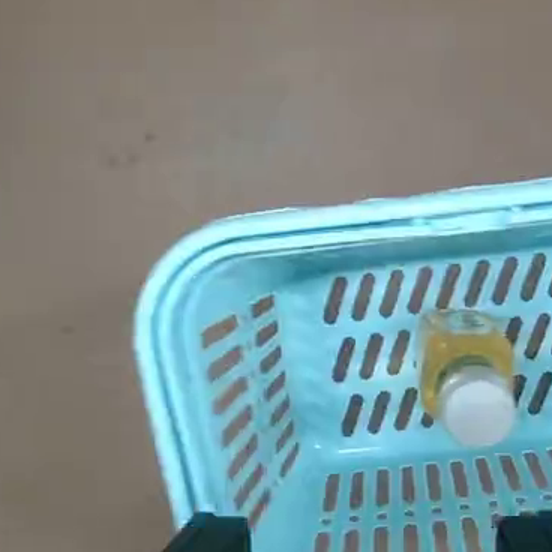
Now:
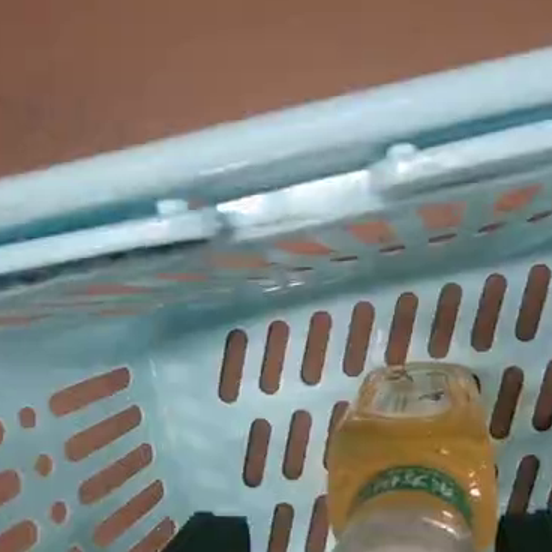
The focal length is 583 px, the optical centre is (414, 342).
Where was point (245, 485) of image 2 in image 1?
[333, 380]
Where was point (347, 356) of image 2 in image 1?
[411, 300]
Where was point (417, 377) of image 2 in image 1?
[460, 316]
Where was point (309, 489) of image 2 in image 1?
[375, 386]
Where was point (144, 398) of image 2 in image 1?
[279, 316]
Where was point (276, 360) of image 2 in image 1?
[364, 299]
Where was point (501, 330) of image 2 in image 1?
[511, 293]
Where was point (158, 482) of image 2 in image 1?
[284, 371]
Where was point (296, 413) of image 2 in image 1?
[373, 335]
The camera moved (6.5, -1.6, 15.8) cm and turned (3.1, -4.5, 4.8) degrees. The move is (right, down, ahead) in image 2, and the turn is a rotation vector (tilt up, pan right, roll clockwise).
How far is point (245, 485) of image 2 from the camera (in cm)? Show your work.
Match in image 1: (333, 380)
Lens distortion: small
Corrected for the turn = (333, 380) rotated by (-3.1, 4.5, -4.8) degrees = (384, 416)
Shift in x = 384 - 245 = 139 px
Pixels from centre = 384 - 414 = -30 px
Depth = (focal length * move right - pixels from centre * move ahead) / shift = (583 * 6.5 - (-30) * 15.8) / 139 = (3789.5 - (-474)) / 139 = 4263.5 / 139 = 30.7 cm
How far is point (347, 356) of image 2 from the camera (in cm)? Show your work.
Match in image 1: (411, 300)
Lens distortion: small
Corrected for the turn = (411, 300) rotated by (-3.1, 4.5, -4.8) degrees = (455, 330)
Shift in x = 455 - 347 = 108 px
Pixels from centre = 455 - 414 = 41 px
Depth = (focal length * move right - pixels from centre * move ahead) / shift = (583 * 6.5 - 41 * 15.8) / 108 = (3789.5 - 647.8) / 108 = 3141.7 / 108 = 29.1 cm
